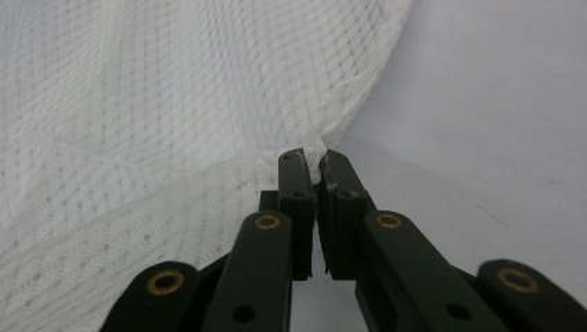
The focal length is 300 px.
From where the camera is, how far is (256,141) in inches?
5.47

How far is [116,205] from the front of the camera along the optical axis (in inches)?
5.63

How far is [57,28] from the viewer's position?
0.683 feet

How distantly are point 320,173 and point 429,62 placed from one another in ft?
0.268

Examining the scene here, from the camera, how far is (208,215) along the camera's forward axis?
0.401 ft

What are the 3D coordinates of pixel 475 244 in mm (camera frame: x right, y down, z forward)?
(64, 28, 106)

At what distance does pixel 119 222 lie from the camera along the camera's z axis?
0.428ft

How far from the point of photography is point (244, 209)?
11.8 centimetres

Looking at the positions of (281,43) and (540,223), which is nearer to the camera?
(540,223)

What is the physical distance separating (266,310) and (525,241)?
101 millimetres

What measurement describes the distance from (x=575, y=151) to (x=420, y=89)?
5.9 cm

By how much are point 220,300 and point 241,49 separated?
0.147m

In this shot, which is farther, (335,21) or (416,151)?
(335,21)

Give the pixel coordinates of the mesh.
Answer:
[173, 104]

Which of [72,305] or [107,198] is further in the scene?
[107,198]

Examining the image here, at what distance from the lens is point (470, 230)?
108mm

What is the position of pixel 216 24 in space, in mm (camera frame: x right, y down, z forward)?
(-46, -85, 180)

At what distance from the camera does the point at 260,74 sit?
0.153 metres
